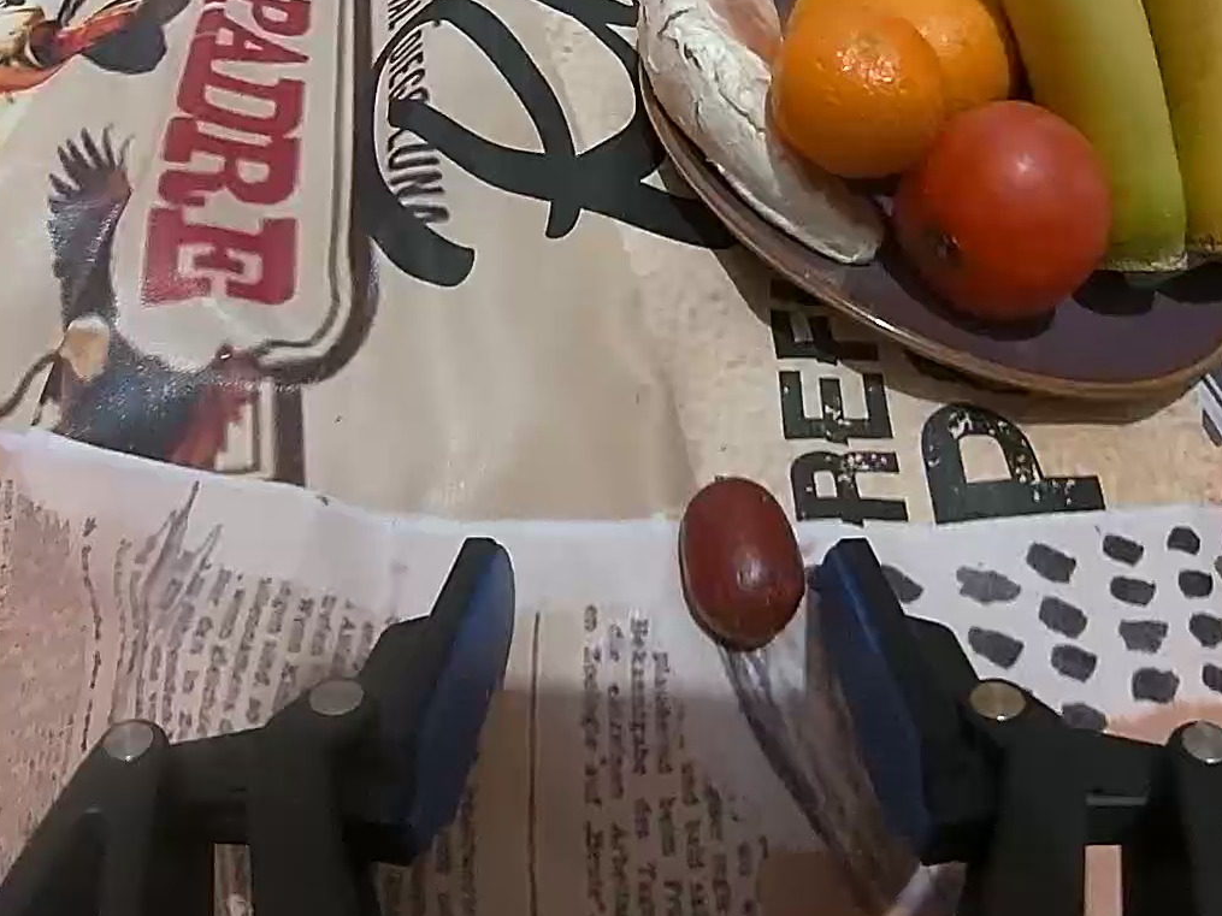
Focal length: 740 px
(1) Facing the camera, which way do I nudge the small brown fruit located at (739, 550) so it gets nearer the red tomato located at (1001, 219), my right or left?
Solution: Left.
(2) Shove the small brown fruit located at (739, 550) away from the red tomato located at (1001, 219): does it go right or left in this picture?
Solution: Left.
